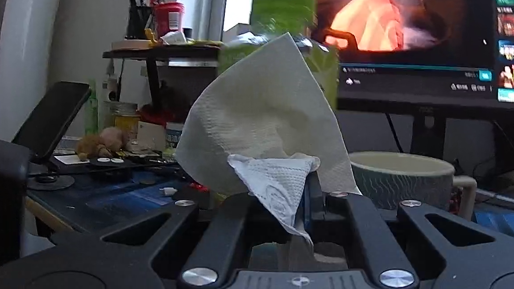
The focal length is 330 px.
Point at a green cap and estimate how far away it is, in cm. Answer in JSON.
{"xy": [292, 2], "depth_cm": 17.3}
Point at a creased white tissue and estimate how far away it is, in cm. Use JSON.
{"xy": [275, 181], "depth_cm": 10.1}
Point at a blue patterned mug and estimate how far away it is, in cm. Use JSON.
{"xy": [389, 177], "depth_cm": 19.3}
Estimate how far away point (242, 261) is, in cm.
7.0
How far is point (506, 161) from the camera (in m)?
0.53
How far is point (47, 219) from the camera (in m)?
0.26
